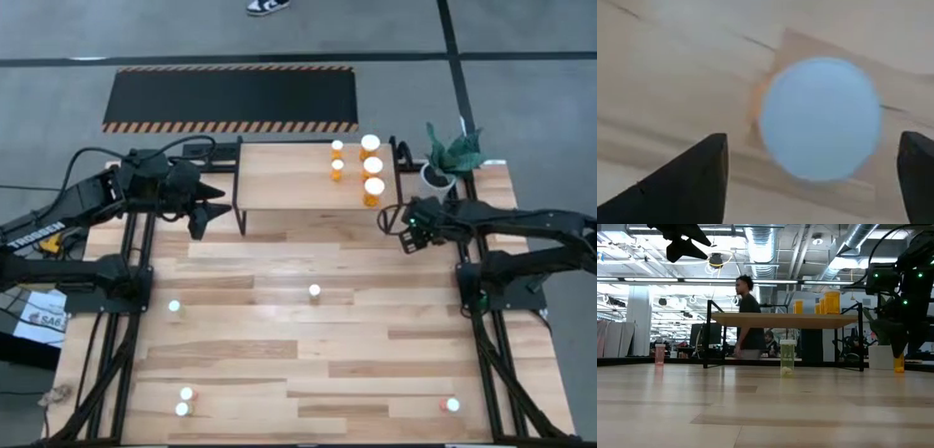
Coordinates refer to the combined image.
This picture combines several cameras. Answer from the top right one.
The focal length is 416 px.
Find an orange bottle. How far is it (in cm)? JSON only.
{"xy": [819, 119], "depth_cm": 8.8}
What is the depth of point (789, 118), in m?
0.09
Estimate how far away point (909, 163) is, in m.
0.10
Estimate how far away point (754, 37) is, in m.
0.15
